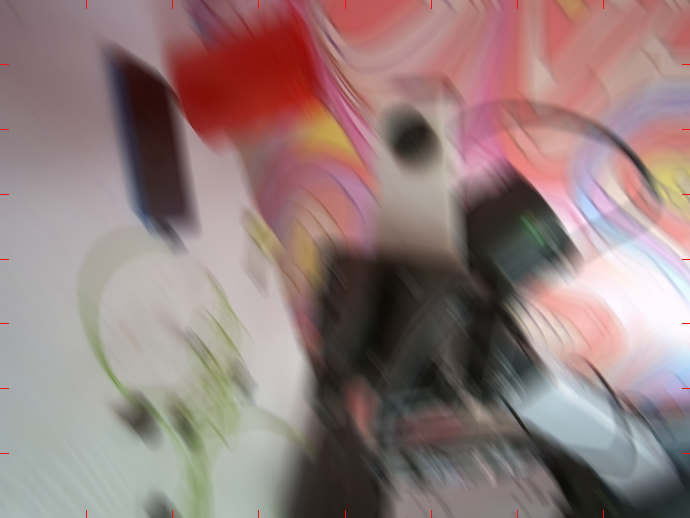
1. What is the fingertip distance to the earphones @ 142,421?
8.4 inches, roughly.
